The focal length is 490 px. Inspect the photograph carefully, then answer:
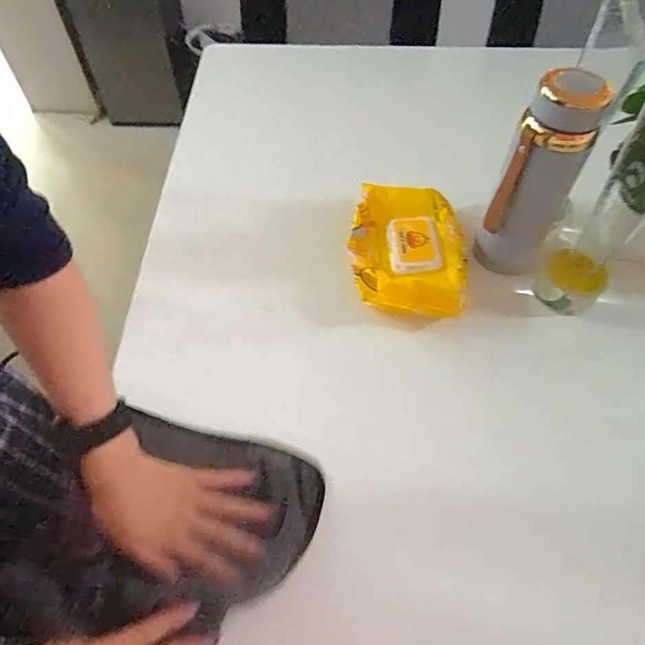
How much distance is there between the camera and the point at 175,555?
422 mm

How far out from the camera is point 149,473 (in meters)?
0.449

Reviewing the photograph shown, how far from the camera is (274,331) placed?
1.997ft

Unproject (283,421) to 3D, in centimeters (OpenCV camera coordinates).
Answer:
(-4.6, 11.7, 58.0)

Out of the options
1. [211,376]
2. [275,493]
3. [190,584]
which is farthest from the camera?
[211,376]

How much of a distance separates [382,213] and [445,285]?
0.485 ft

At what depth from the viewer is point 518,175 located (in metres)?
0.551

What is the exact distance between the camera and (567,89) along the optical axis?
465 mm

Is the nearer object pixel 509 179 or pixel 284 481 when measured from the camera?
pixel 284 481

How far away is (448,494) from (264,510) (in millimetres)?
198

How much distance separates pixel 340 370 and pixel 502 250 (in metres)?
0.263

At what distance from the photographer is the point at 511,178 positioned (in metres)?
0.561

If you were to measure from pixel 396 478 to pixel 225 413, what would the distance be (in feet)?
0.703

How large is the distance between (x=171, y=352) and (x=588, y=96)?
1.715 feet

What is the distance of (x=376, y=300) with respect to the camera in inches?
22.61

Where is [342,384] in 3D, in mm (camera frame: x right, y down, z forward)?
(24, 74, 578)

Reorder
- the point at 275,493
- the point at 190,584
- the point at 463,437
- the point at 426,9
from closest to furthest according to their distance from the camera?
the point at 190,584 < the point at 275,493 < the point at 463,437 < the point at 426,9

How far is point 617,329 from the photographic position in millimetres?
578

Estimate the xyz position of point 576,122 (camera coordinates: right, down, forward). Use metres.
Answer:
(0.246, -0.194, 0.472)

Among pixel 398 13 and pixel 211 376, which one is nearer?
pixel 211 376

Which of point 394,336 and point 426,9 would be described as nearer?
point 394,336

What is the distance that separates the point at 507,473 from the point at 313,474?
0.209 m

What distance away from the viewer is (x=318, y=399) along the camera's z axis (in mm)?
579
